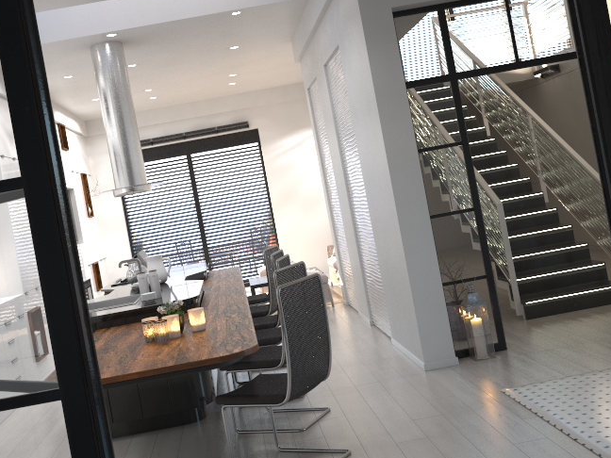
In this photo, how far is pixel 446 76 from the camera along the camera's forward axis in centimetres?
647

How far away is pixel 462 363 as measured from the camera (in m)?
6.37

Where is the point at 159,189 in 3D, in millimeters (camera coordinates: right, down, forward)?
(-2597, -697, 14749)

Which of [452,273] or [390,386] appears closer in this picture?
[390,386]

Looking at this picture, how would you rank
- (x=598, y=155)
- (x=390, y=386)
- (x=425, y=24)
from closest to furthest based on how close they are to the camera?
(x=598, y=155)
(x=390, y=386)
(x=425, y=24)

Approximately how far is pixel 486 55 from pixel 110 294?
3705 millimetres

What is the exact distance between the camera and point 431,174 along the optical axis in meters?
6.49

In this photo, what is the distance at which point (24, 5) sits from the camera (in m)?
1.92

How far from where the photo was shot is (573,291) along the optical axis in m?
7.64

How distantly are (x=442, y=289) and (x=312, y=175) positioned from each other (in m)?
8.45

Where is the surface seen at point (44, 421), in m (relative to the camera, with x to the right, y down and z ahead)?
(-0.62, 0.46, 1.97)

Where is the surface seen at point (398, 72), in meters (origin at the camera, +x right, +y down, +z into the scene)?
(0.69, -1.17, 6.25)

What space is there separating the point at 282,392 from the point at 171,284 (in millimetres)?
2999

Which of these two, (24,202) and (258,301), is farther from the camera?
(258,301)

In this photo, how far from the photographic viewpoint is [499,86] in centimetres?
983

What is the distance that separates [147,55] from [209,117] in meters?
4.93

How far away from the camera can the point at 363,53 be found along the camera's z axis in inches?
251

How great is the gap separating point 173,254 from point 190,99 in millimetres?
2750

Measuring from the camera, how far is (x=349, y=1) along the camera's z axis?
6.54 m

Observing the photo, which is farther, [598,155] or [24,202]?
[598,155]

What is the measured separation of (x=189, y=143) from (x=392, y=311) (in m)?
8.10

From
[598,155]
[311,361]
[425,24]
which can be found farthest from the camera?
[425,24]

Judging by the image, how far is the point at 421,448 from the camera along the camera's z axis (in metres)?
4.61
